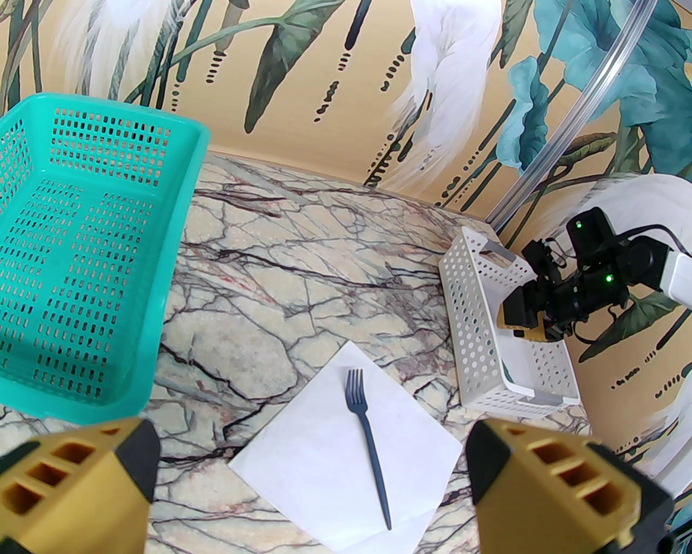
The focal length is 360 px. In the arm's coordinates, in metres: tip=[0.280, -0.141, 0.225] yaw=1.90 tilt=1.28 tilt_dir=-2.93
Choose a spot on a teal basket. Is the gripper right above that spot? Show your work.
Teal basket: pixel (99, 177)
Spot straight below the gripper: (197, 500)
Error right in the image ≈ -0.194 m
Error up in the image ≈ 0.323 m
Image right, in the arm's axes = (cos(yaw), sin(yaw)) = (cos(1.90), sin(1.90)) = (-0.323, 0.946)
Image up, in the arm's axes = (-sin(yaw), cos(yaw)) = (-0.946, -0.323)
Move = error right × image right + error up × image up = -0.194 × (-0.323, 0.946) + 0.323 × (-0.946, -0.323) = (-0.243, -0.288) m
New position = tip + move = (0.280, -0.141) + (-0.243, -0.288) = (0.037, -0.429) m
Distance to move = √((-0.243)² + (-0.288)²) = 0.377 m
Lined up (within 0.02 m)? 0.377 ≥ 0.02, so no
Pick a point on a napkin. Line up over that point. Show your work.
Napkin: pixel (308, 462)
Spot straight below the gripper: (197, 500)
Error right in the image ≈ 0.096 m
Error up in the image ≈ 0.047 m
Image right, in the arm's axes = (cos(yaw), sin(yaw)) = (cos(1.90), sin(1.90)) = (-0.323, 0.946)
Image up, in the arm's axes = (-sin(yaw), cos(yaw)) = (-0.946, -0.323)
Move = error right × image right + error up × image up = 0.096 × (-0.323, 0.946) + 0.047 × (-0.946, -0.323) = (-0.075, 0.076) m
New position = tip + move = (0.280, -0.141) + (-0.075, 0.076) = (0.205, -0.065) m
Distance to move = √((-0.075)² + 0.076²) = 0.107 m
Lined up before moving (within 0.02 m)? 0.107 ≥ 0.02, so no
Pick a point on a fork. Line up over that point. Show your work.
Fork: pixel (357, 402)
Spot straight below the gripper: (197, 500)
Error right in the image ≈ 0.150 m
Error up in the image ≈ 0.116 m
Image right, in the arm's axes = (cos(yaw), sin(yaw)) = (cos(1.90), sin(1.90)) = (-0.323, 0.946)
Image up, in the arm's axes = (-sin(yaw), cos(yaw)) = (-0.946, -0.323)
Move = error right × image right + error up × image up = 0.150 × (-0.323, 0.946) + 0.116 × (-0.946, -0.323) = (-0.158, 0.104) m
New position = tip + move = (0.280, -0.141) + (-0.158, 0.104) = (0.122, -0.037) m
Distance to move = √((-0.158)² + 0.104²) = 0.189 m
Lined up before moving (within 0.02 m)? 0.189 ≥ 0.02, so no
